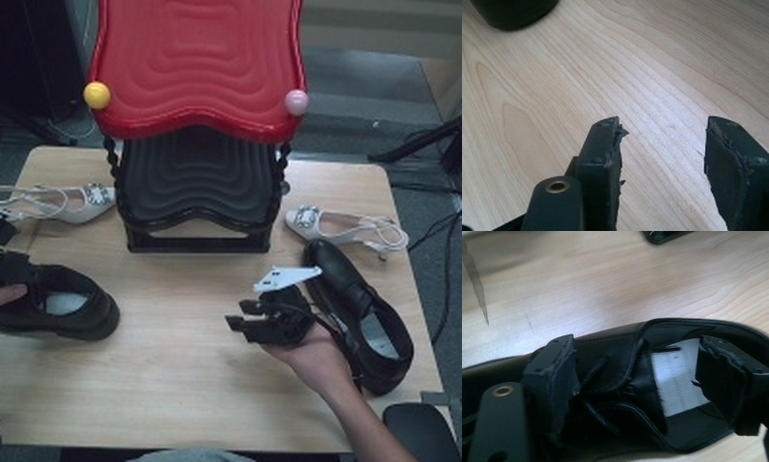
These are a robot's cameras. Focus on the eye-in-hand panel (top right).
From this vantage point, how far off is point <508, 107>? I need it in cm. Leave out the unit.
22.4
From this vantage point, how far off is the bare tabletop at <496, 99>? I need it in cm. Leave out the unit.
23.1
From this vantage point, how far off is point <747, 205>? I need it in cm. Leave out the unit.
7.2
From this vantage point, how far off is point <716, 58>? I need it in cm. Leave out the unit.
19.7
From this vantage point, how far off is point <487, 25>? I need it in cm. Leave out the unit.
28.1
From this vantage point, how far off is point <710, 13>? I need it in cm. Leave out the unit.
21.9
